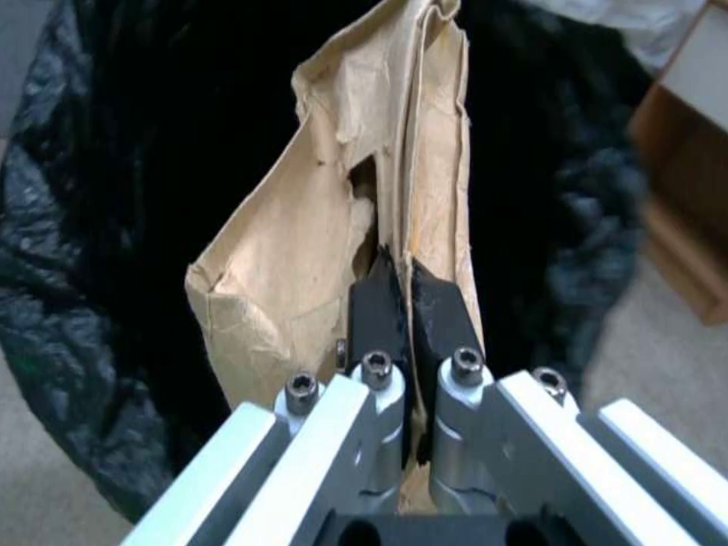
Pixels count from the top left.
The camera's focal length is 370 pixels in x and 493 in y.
**Question:** How far is the surface at (669, 47) to the surface at (20, 424)? A rough figure will do.
**Answer:** 55 in

**Question:** I'd like the distance from the camera to the surface at (20, 424). A rough figure will do.
**Answer:** 15 in

**Question:** Ranking the surface at (20, 414) and the surface at (653, 317) by distance from the camera, which comes out farther?
**Answer:** the surface at (653, 317)

**Question:** How far does the surface at (669, 47) lie from the point of view of this shot? A rough figure will do.
**Answer:** 37 in

**Question:** Which is farther out, the surface at (668, 319) or the surface at (409, 105)?
**Answer:** the surface at (668, 319)

**Question:** From the camera, how far is the surface at (682, 99)? A rough figure will do.
**Answer:** 36 in

**Question:** How far would I have to move to get from the surface at (668, 319) to the surface at (682, 99) in a straight line? A rough figure will do.
**Answer:** 16 in

